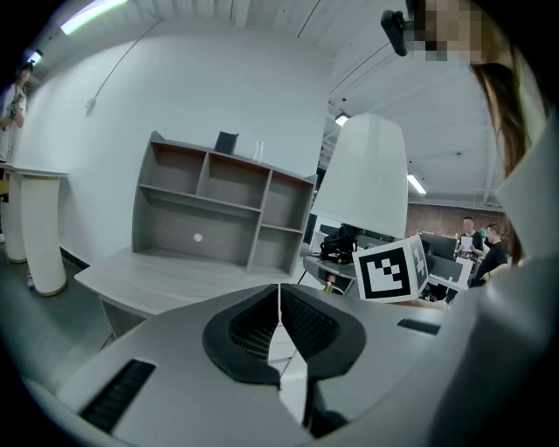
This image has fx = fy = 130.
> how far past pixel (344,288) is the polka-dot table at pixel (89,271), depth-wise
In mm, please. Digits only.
Not in the image
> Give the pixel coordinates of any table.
(167,283)
